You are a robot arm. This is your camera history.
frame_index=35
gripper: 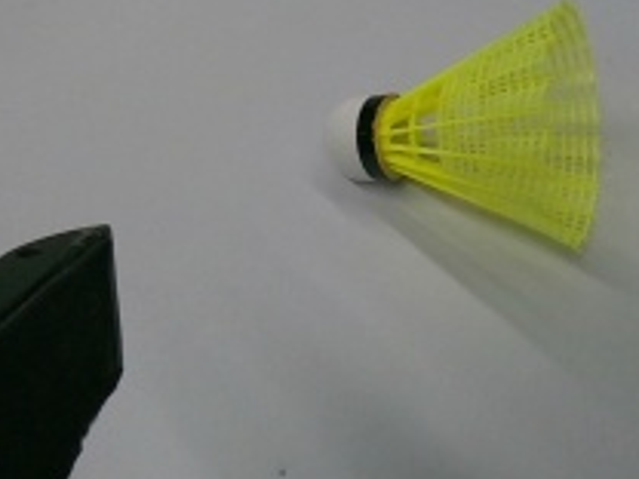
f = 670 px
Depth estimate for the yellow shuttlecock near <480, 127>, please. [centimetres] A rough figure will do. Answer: About 17 cm.
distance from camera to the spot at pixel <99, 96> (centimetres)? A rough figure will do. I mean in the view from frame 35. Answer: About 26 cm.
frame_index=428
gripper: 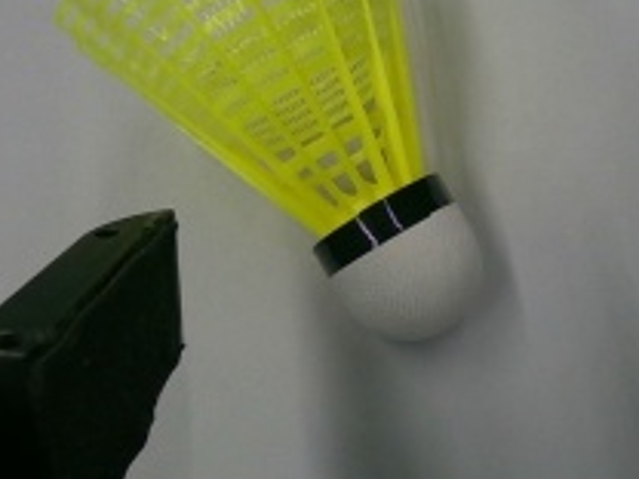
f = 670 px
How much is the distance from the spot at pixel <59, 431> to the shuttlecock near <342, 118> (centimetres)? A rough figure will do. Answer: About 7 cm.
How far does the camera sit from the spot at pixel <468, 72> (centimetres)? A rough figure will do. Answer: About 14 cm.
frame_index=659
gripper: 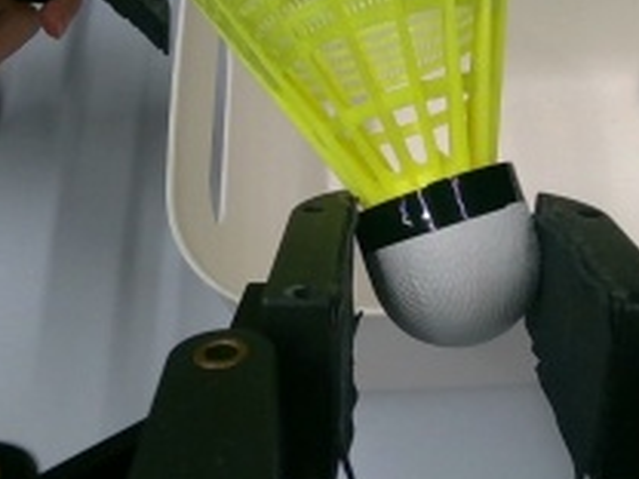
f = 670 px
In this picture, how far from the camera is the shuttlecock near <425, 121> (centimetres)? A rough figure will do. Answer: About 9 cm.
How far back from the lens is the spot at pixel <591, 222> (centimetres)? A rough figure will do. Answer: About 9 cm.
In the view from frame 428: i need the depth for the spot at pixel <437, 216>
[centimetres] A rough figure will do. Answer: About 11 cm.
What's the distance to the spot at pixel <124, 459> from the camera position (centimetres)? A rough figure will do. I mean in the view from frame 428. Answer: About 8 cm.
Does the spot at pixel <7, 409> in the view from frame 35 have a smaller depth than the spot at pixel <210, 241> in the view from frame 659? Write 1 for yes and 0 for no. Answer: 1
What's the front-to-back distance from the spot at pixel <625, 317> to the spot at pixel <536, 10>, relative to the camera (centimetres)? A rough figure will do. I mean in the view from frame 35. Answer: About 8 cm.
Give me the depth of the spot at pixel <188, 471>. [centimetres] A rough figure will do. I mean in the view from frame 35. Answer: About 17 cm.
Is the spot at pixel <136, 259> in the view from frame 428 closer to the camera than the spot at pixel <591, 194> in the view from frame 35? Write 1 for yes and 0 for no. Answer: 1
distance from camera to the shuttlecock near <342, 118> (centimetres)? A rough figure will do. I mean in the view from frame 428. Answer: About 12 cm.
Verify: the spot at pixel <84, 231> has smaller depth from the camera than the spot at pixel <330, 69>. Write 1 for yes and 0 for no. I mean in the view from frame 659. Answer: 0
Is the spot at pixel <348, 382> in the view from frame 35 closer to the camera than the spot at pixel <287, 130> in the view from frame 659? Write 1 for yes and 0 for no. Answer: 1
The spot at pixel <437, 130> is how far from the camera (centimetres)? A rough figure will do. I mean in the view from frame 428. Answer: About 14 cm.
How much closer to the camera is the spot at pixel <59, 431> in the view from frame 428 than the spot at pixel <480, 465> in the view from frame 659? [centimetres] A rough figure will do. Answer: 22 cm.
